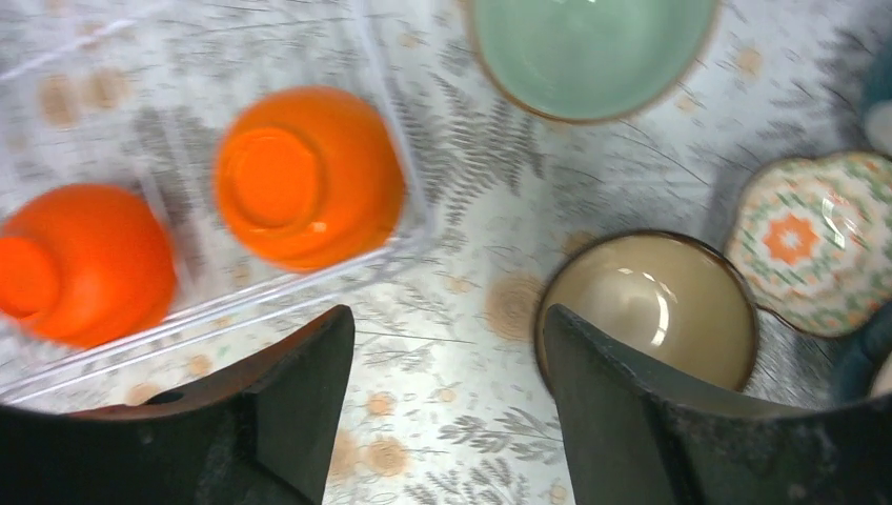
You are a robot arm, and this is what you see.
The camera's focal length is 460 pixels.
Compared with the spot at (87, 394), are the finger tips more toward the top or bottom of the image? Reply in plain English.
The finger tips are closer to the top edge than the spot at (87, 394).
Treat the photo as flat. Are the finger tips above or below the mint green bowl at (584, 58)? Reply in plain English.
The finger tips appear below the mint green bowl at (584, 58) in the photo.
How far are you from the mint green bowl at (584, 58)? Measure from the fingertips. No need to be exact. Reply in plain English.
My estimate: 8 in.
